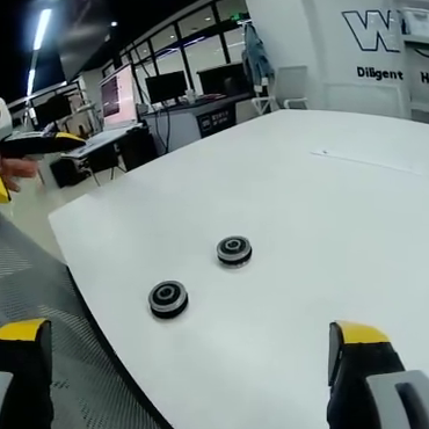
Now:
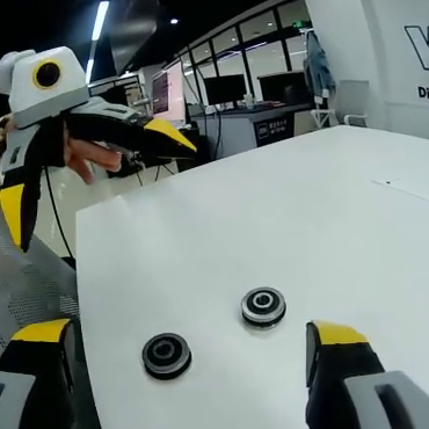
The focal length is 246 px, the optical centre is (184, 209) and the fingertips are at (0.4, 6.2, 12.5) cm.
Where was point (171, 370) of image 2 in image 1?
[174, 308]
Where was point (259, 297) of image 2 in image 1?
[229, 242]
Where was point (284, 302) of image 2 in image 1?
[249, 244]
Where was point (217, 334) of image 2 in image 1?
[200, 275]
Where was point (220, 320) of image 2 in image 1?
[200, 264]
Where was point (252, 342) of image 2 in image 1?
[228, 278]
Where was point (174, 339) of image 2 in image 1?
[173, 284]
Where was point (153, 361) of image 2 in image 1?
[158, 302]
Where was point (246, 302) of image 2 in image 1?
[220, 247]
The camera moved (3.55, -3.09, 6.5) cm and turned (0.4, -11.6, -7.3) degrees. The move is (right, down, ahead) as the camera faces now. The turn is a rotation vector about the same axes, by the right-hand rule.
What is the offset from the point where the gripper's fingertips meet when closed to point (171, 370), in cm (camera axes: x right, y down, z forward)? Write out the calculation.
Match in image 1: (174, 308)
Lens distortion: too large to triangulate
Estimated depth: about 16.6 cm
Right of the camera: about -1.0 cm
Down from the camera: about 13.0 cm
From the fingertips = (right, down, depth) - fingertips = (-1.0, 13.0, 16.6) - (0.4, 6.2, 12.5) = (-1.4, 6.8, 4.1) cm
If I closed now, would that point be between the fingertips? no
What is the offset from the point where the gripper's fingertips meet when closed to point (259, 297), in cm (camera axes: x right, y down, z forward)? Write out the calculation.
Match in image 1: (229, 242)
Lens distortion: too large to triangulate
Estimated depth: about 21.3 cm
Right of the camera: about 7.0 cm
Down from the camera: about 8.3 cm
From the fingertips = (right, down, depth) - fingertips = (7.0, 8.3, 21.3) - (0.4, 6.2, 12.5) = (6.6, 2.1, 8.8) cm
If I closed now, would that point be between the fingertips? no
